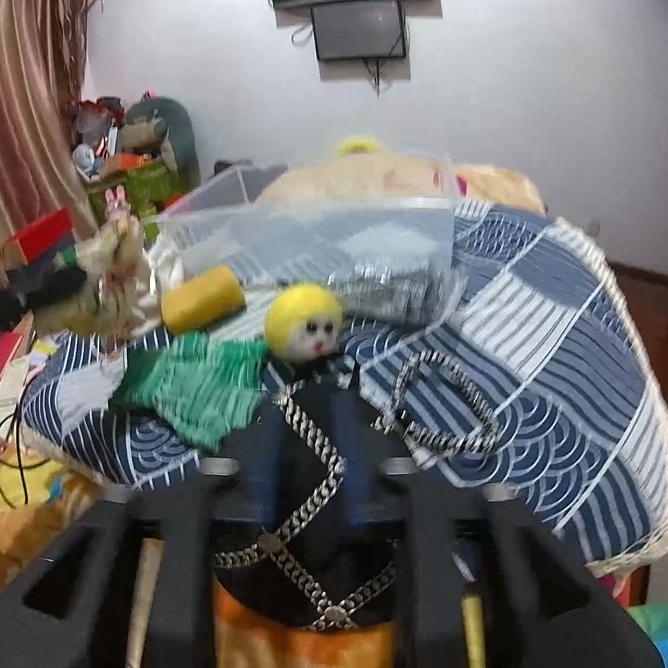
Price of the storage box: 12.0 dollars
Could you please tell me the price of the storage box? 12.0 dollars
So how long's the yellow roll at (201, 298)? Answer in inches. 2.6
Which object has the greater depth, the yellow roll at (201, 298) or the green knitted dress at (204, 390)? yellow roll
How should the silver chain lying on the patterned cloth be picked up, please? Please grip it gently and lift it slowly so that it doesn't tangle or snag the cloth.
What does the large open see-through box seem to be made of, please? Clear plastic
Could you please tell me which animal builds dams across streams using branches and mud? Beavers build dams across streams using branches and mud.
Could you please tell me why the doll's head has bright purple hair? The doll's head actually has yellow hair, not purple.
